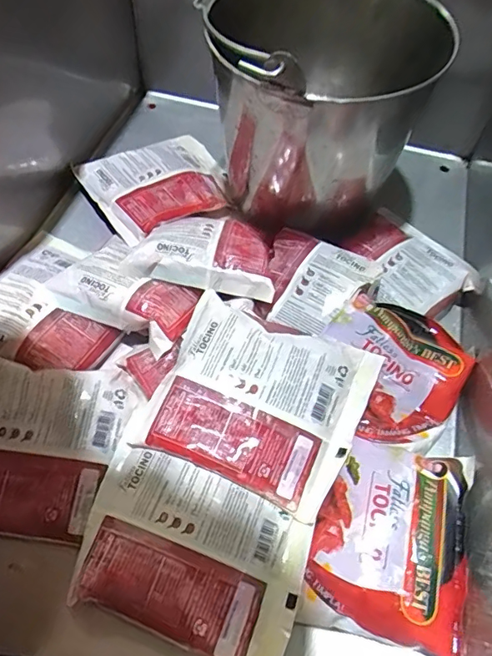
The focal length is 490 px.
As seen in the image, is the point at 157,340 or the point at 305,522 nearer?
the point at 305,522

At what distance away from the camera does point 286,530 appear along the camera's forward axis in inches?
14.53

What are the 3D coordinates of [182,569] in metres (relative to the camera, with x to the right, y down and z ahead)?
(-0.045, 0.169, 0.342)

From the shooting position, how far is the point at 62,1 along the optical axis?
0.619 metres

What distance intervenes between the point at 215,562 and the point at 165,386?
0.140 metres

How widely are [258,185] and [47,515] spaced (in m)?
0.358

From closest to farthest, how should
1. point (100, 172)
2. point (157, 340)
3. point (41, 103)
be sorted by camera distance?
point (157, 340)
point (100, 172)
point (41, 103)

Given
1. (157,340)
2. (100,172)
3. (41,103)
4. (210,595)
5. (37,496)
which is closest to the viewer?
(210,595)

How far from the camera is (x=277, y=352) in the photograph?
15.78 inches

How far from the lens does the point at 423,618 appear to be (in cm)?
32.7

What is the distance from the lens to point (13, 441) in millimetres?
387

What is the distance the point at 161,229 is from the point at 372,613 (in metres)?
0.382

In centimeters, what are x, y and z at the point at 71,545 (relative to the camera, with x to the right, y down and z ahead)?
(-13.3, 16.6, 37.3)

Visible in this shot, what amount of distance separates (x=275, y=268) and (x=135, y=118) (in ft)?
1.106

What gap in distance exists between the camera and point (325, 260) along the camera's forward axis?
473mm

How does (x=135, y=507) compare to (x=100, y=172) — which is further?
(x=100, y=172)

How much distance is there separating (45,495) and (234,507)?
0.145 metres

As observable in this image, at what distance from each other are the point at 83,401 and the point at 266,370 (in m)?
0.152

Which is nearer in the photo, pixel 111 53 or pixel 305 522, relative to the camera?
pixel 305 522

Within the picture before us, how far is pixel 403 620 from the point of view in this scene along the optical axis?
1.082ft

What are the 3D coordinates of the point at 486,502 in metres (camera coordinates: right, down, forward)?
(0.177, 0.129, 0.360)

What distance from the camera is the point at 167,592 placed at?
0.336 meters

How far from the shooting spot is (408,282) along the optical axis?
476mm
